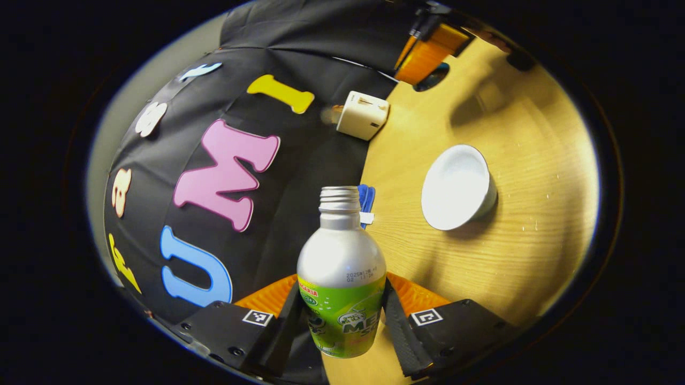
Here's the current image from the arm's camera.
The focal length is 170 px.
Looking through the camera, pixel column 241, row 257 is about 38.1 cm away.
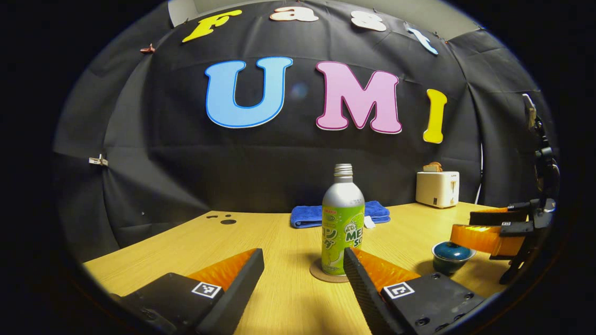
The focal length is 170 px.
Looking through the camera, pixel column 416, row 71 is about 49.3 cm away.
